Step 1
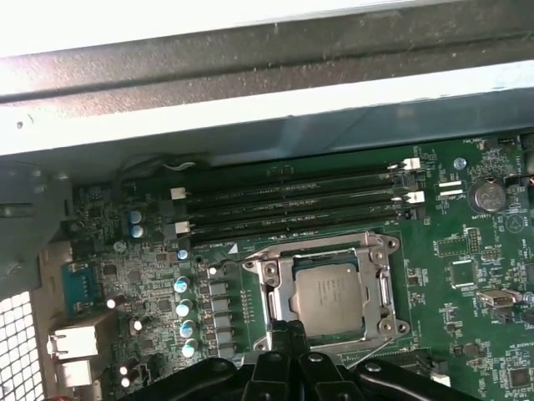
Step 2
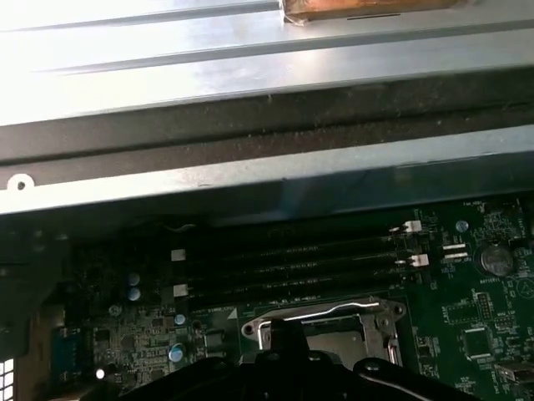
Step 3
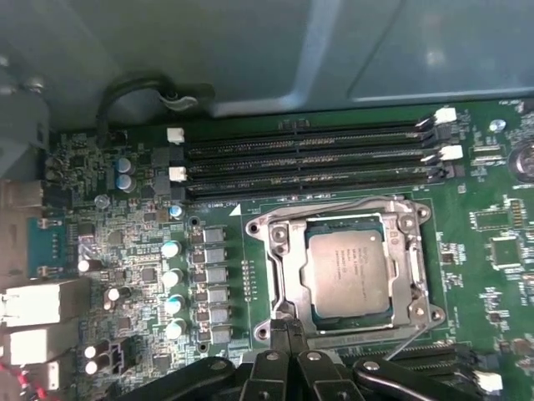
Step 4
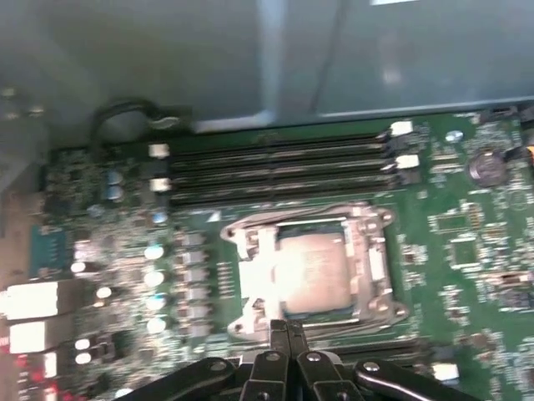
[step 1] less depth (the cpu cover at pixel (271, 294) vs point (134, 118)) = point (134, 118)
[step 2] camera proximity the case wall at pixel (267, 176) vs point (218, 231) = the case wall at pixel (267, 176)
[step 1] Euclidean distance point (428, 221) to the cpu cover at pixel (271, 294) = 11.3 centimetres
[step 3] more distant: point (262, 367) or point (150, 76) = point (150, 76)
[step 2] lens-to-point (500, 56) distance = 26.1 centimetres
